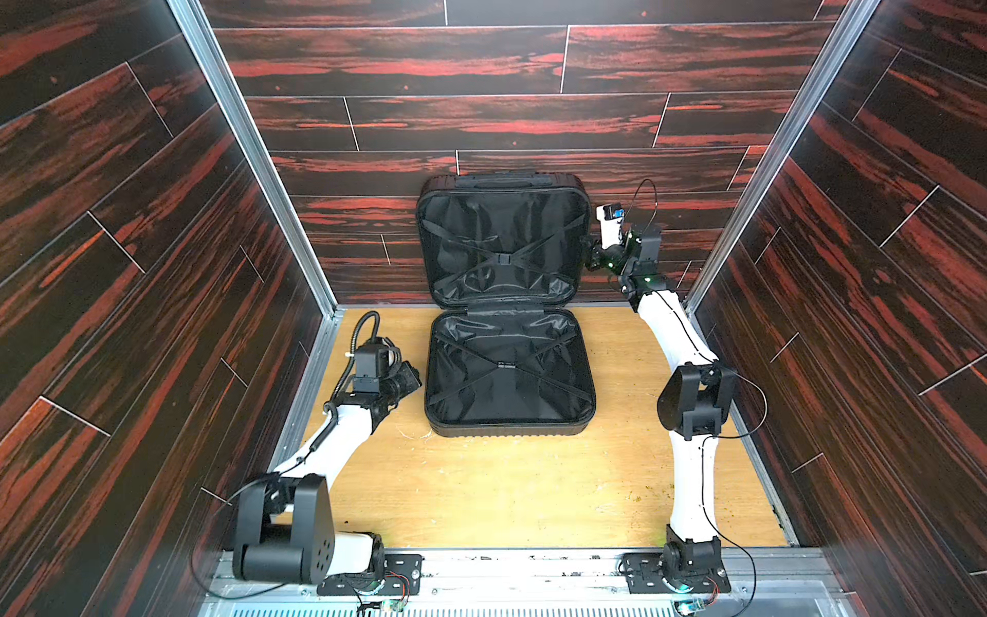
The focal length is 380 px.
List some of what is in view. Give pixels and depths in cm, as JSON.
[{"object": "black hard-shell suitcase", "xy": [504, 253], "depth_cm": 97.8}]
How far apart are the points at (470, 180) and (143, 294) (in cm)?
63.9
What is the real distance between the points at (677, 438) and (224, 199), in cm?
99.9
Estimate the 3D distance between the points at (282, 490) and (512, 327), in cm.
77.3
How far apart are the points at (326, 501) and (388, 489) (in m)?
0.441
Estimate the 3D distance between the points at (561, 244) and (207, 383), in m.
0.890
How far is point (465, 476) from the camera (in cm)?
88.4
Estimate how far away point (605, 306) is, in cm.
120.5
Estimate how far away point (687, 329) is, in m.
0.653
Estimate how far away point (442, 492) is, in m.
0.861
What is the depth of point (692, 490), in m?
0.638
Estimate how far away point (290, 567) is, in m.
0.421
